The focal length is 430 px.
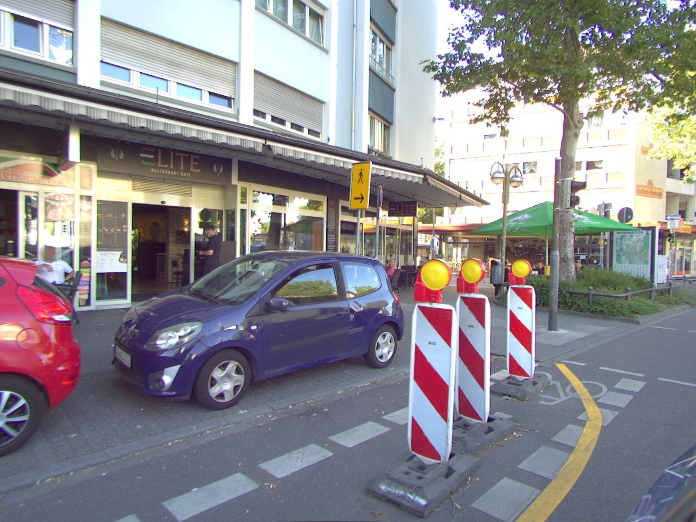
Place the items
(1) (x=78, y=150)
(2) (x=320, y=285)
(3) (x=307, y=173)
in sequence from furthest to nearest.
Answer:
1. (3) (x=307, y=173)
2. (1) (x=78, y=150)
3. (2) (x=320, y=285)

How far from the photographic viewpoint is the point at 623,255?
15.9 m

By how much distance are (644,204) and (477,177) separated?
1105cm

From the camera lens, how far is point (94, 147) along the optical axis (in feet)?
27.5

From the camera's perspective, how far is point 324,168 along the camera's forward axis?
39.5 feet

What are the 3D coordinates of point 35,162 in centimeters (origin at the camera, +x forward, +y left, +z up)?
(766, 571, 173)

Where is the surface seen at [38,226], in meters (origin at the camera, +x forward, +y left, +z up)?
(7.76, 5.72, 0.61)

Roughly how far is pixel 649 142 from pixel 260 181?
98.7ft

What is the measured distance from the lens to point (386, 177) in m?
13.6

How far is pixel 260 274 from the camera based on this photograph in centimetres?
475

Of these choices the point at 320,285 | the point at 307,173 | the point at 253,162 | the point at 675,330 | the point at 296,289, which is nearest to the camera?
the point at 296,289

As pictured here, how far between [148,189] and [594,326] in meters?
10.1

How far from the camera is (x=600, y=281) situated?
1206 cm

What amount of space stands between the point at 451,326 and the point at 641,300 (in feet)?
17.6

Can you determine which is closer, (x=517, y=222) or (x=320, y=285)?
(x=320, y=285)

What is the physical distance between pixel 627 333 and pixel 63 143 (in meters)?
10.9

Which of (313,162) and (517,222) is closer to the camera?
(313,162)

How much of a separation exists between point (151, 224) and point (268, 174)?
893cm

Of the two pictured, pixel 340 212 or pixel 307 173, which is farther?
pixel 340 212

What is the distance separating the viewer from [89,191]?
836 centimetres

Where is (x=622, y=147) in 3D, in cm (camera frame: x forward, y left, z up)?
(2965, -1839, 736)

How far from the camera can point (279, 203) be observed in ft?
40.2

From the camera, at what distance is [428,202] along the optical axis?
65.6 ft
